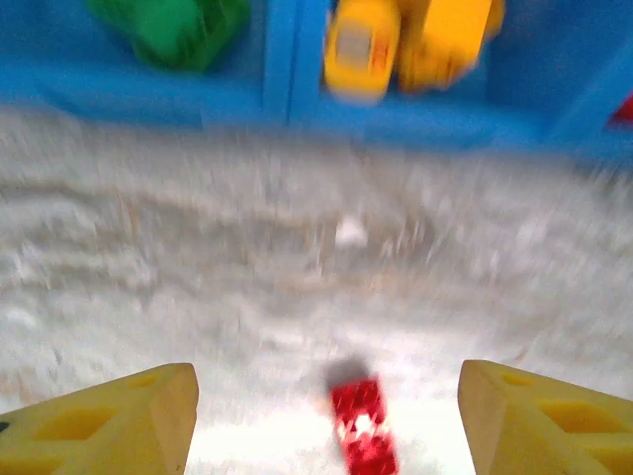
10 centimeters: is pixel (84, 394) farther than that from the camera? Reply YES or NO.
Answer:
NO
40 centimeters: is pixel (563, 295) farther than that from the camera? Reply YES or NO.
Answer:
NO
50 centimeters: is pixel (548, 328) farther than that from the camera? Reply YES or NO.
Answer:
NO
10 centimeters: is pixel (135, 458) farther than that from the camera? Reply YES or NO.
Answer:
NO
